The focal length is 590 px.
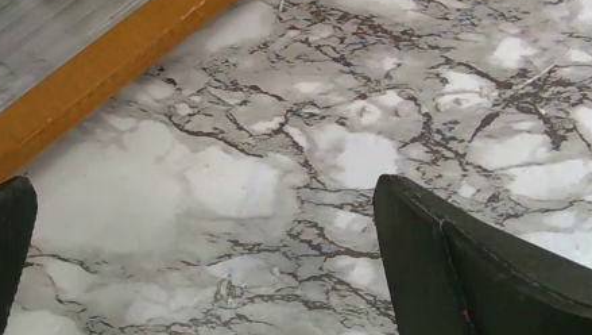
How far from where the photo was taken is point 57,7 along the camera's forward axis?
22.0 cm

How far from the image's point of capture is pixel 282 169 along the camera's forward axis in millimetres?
199

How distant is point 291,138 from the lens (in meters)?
0.204

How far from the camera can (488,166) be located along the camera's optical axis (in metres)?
0.199

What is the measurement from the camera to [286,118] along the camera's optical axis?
0.678 feet

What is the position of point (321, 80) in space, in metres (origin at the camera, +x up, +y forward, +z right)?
(0.032, 0.213, 0.009)

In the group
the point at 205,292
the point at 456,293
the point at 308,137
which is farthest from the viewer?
the point at 308,137

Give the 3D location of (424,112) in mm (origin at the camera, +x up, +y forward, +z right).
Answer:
(19, 207, 44)

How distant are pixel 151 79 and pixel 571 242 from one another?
15.0 cm

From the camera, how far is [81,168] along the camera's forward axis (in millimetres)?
200

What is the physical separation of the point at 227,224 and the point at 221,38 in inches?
2.90

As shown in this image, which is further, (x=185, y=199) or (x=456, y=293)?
(x=185, y=199)

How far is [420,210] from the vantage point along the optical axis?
0.396ft

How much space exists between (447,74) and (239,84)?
0.074 m

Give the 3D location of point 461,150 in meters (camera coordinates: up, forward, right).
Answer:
(0.006, 0.202, 0.054)

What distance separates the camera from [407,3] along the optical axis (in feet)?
0.739

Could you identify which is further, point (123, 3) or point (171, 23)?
point (123, 3)

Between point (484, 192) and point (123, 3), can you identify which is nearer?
point (484, 192)

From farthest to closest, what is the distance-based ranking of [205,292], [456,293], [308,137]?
[308,137] → [205,292] → [456,293]

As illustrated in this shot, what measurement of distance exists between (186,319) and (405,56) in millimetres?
119

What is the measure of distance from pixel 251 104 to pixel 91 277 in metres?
0.080

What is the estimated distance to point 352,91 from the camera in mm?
211
